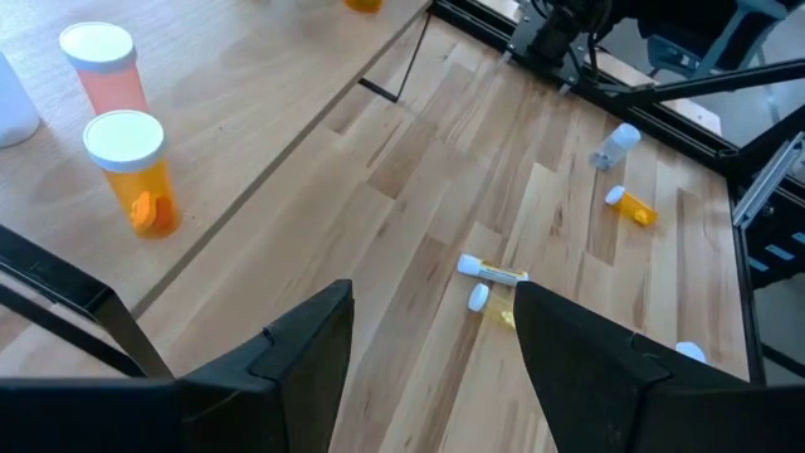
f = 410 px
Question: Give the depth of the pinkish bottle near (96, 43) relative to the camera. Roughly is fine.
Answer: 17 cm

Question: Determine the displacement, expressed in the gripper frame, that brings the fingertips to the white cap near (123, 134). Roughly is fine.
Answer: Left: 12 cm / up: 4 cm / forward: 6 cm

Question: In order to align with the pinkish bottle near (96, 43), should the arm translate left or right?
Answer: Left

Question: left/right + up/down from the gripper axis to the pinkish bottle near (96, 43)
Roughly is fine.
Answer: Left: 14 cm / up: 7 cm

